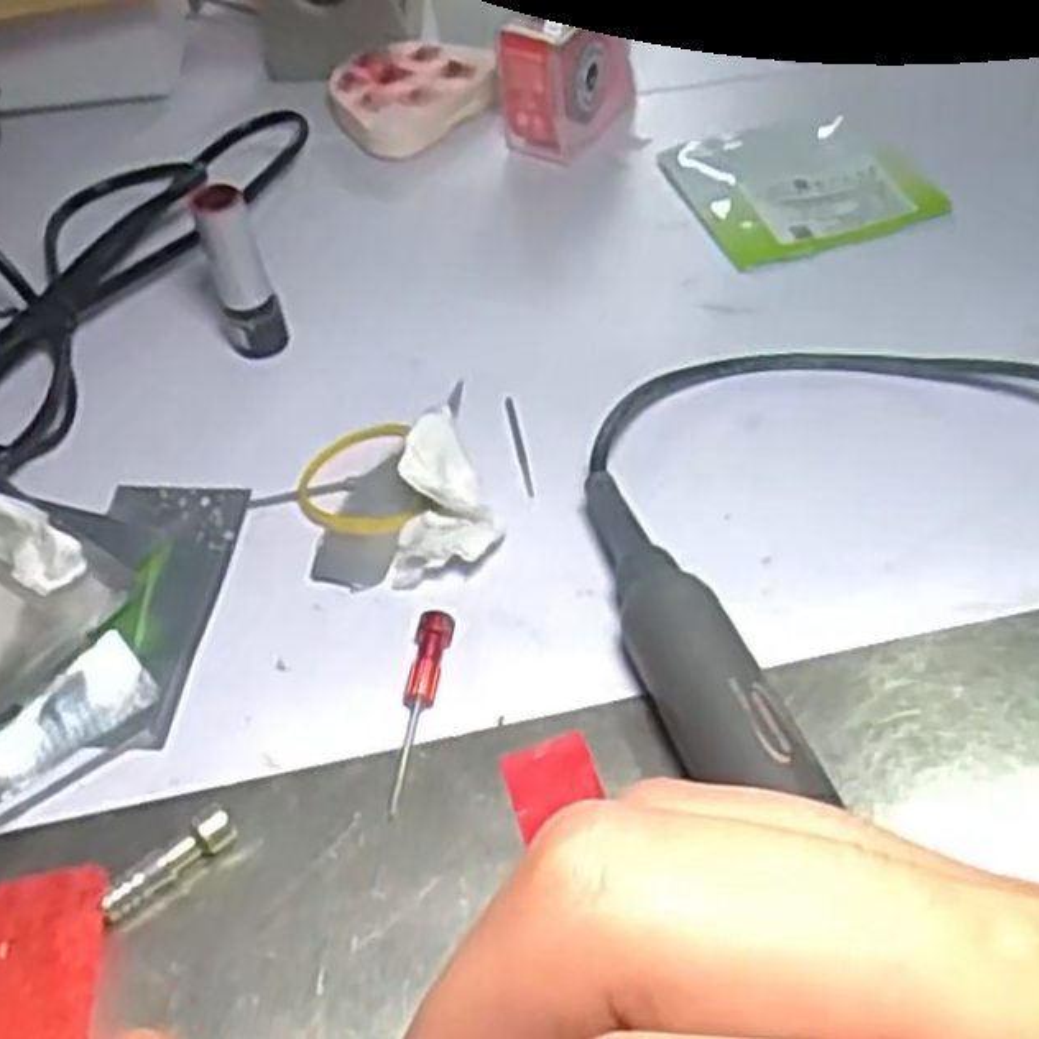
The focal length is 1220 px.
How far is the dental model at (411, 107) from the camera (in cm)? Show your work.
Edges: (333, 116), (496, 64)
Physical size ~ 7.2 cm
Apparent size = sqrt((496 - 333)**2 + (116 - 64)**2) = 171 px
Distance from the camera = focal length * physical size / apparent size = 1220 * 7.2 / 171 = 51.4 cm
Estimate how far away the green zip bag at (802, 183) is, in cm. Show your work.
Edges: (658, 156), (949, 211)
Physical size ~ 11.6 cm
Apparent size = sqrt((949 - 658)**2 + (211 - 156)**2) = 296 px
Distance from the camera = focal length * physical size / apparent size = 1220 * 11.6 / 296 = 47.8 cm
